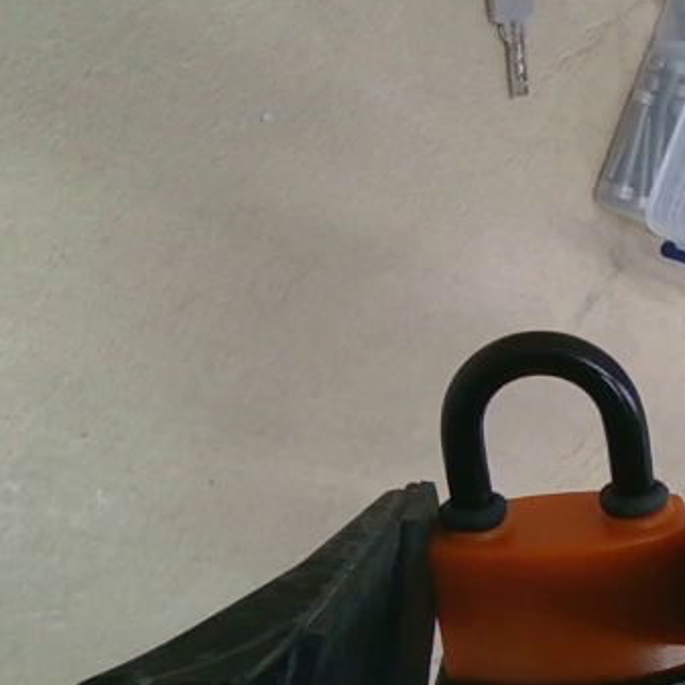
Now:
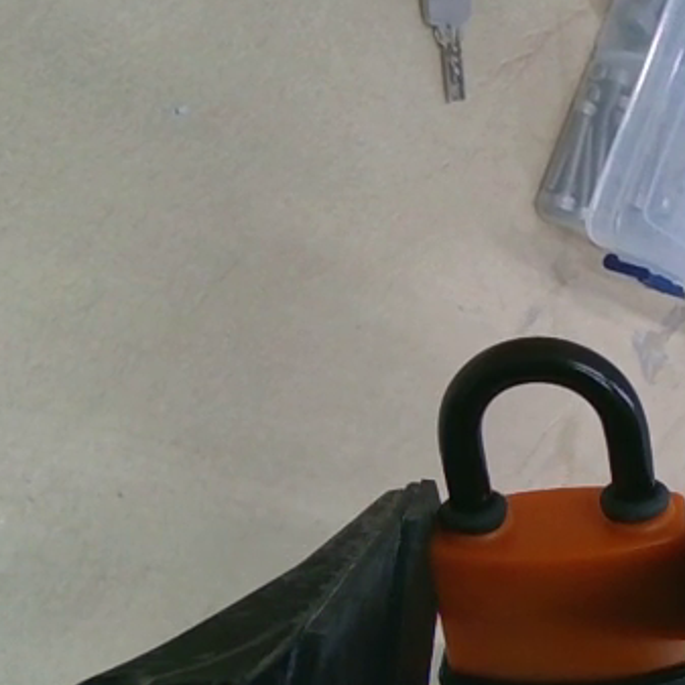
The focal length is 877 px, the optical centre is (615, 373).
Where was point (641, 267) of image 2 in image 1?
out of view
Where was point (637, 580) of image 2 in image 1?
moved
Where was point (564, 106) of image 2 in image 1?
[622, 96]
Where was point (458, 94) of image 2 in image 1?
[521, 89]
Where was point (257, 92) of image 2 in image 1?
[334, 97]
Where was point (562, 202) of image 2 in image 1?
[621, 191]
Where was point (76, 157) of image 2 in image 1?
[170, 167]
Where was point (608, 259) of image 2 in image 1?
[666, 246]
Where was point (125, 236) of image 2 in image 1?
[214, 240]
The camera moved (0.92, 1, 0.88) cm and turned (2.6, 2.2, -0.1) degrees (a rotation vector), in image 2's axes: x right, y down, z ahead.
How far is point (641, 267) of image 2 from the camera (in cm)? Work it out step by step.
Same point in image 1: out of view, so can't triangulate
Depth ~ 32.5 cm
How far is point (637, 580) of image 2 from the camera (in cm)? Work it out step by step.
Same point in image 1: it moved, so can't triangulate
Depth ~ 13.3 cm
